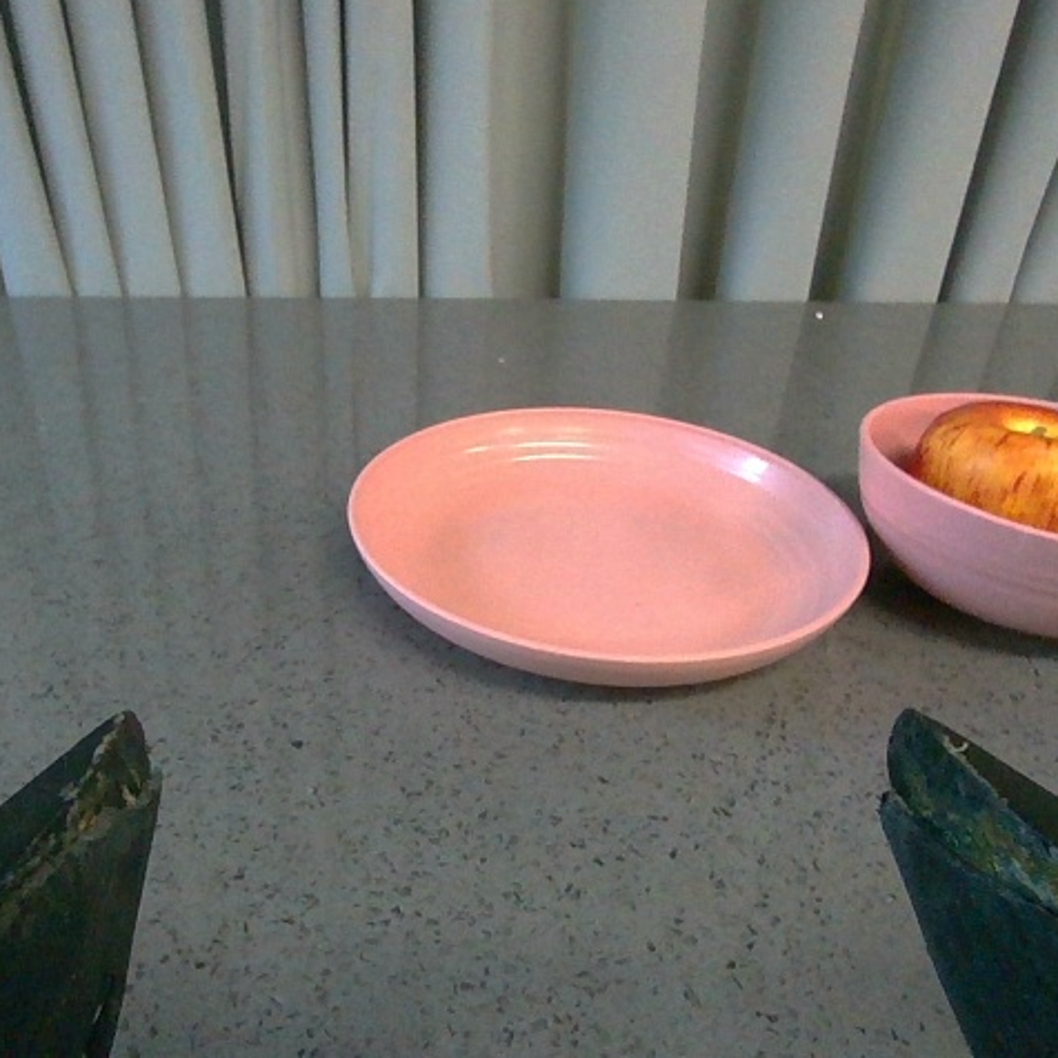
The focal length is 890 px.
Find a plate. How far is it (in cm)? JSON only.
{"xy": [601, 536], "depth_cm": 36.8}
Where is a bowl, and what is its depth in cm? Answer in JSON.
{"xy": [990, 570], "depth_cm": 28.3}
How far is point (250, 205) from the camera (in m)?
0.681
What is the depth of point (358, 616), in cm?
32.4
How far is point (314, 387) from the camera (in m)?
0.539
